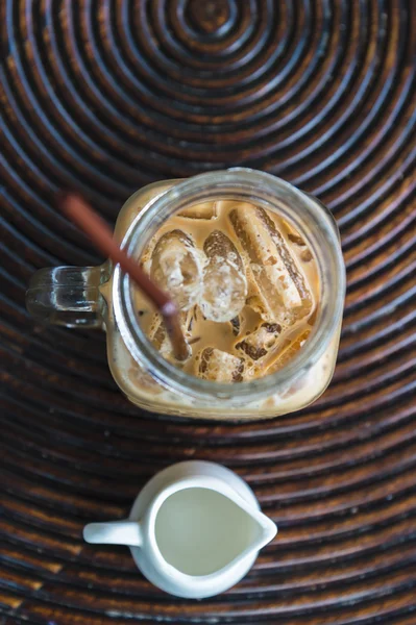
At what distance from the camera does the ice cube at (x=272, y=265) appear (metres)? The ice cube at (x=272, y=265) sits about 0.37 metres away.
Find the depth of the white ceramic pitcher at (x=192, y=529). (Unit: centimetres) About 41 centimetres from the camera.
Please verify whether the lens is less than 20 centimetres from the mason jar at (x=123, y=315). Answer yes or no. no
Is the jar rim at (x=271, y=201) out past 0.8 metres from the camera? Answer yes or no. no
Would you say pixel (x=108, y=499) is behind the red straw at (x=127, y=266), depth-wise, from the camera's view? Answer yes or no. yes
